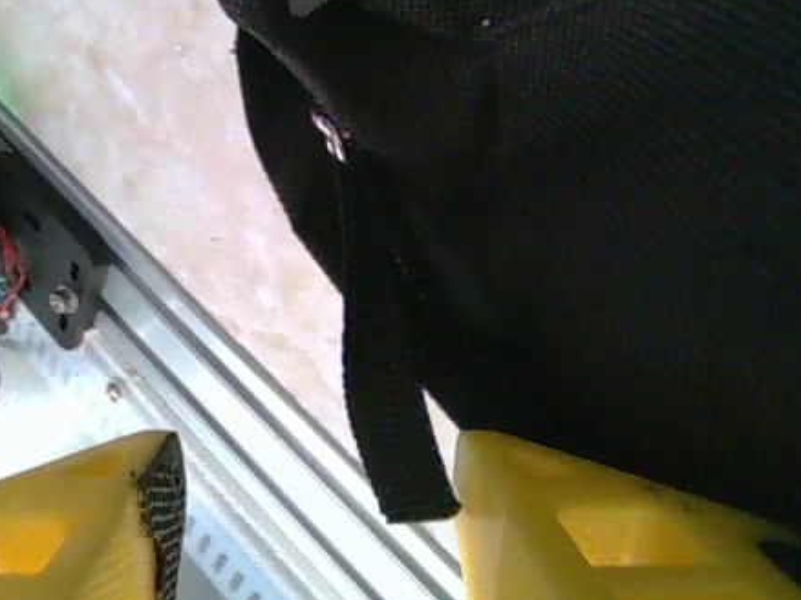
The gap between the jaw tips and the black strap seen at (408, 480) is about 13 mm.
